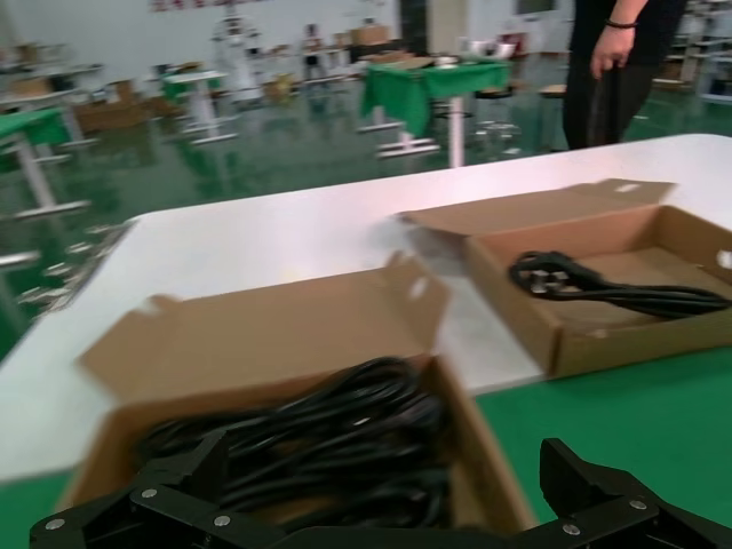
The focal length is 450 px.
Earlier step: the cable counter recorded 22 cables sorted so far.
Question: Can you measure the point at pixel column 276, row 332 to the spot at pixel column 511, row 490 (centimeters)?
Answer: 24 cm

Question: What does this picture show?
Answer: It shows two open cardboard boxes holding black cables on a white and green tabletop, with a workshop-like room behind.

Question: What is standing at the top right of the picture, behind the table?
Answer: A person in dark clothes

Question: Report the depth value at the point at pixel column 276, row 332. Use centimeters.
Answer: 40 cm

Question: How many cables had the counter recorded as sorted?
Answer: The counter had recorded 22 cables sorted.

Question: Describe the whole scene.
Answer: A white and green table fills the foreground, with open cardboard containers on it and black gripper parts at the bottom edge. Someone in dark clothing stands on the far side. Behind is a large room with a shiny green floor, other tables with green covers, and assorted blurry items.

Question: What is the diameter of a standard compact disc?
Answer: 12 centimetres

